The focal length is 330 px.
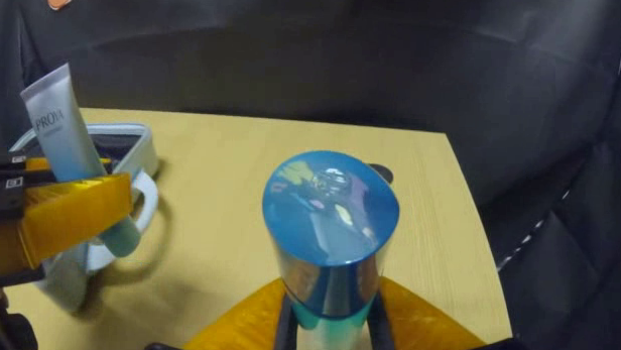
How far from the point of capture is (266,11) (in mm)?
491

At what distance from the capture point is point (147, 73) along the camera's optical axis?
0.614 m

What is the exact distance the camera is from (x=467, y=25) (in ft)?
1.521

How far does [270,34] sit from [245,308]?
0.528 meters

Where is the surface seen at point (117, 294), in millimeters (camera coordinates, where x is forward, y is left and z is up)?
(300, 215, -150)

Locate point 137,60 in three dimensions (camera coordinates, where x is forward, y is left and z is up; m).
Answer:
(0.593, 0.367, 0.273)

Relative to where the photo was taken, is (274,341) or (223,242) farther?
(223,242)

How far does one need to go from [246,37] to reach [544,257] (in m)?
0.993

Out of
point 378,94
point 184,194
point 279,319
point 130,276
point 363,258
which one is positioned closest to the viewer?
point 363,258

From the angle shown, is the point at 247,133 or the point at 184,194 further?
the point at 247,133

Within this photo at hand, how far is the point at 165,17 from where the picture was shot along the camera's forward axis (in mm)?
525

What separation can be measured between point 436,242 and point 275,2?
47.7cm

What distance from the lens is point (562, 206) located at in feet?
2.334

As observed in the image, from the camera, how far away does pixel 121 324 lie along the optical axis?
268mm

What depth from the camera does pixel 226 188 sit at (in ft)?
1.504

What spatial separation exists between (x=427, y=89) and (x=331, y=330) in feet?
1.800

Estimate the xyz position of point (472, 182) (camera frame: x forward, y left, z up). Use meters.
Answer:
(0.697, -0.371, -0.018)

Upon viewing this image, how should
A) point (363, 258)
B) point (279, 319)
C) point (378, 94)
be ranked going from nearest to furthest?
point (363, 258) < point (279, 319) < point (378, 94)

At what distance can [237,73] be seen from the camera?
1.925 ft

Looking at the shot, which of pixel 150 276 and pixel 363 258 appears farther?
pixel 150 276

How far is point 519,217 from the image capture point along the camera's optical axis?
0.781 meters

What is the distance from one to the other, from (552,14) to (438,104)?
0.315m

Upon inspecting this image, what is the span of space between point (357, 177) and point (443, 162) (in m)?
0.482
